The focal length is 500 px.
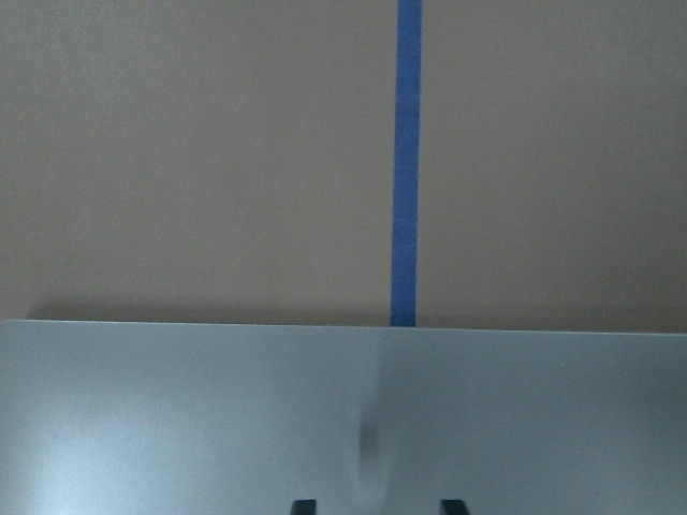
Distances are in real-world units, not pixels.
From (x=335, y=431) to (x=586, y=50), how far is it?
0.608 ft

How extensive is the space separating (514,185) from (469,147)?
24 millimetres

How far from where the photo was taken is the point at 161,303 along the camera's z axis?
0.20 metres

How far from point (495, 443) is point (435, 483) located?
2.7 cm

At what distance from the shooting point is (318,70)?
20.8 centimetres

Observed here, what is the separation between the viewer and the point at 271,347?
7.57 inches

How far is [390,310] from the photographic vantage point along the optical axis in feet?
0.66

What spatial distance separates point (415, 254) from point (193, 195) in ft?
0.31

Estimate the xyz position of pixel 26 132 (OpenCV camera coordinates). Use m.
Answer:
(-0.134, -0.054, 0.209)

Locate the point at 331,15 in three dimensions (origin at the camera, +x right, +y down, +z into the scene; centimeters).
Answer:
(-0.5, -10.3, 20.9)

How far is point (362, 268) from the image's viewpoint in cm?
20.3

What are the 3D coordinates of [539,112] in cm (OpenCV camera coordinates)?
(8.1, -6.1, 20.5)

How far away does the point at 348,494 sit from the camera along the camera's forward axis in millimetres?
187

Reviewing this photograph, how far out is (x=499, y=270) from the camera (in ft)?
0.66

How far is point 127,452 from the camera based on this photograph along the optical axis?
7.49 inches

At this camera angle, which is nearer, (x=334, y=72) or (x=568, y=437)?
(x=568, y=437)

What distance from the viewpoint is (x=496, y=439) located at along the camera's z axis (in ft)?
0.62

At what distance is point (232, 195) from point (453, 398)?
119 mm

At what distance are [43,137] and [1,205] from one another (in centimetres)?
3.3
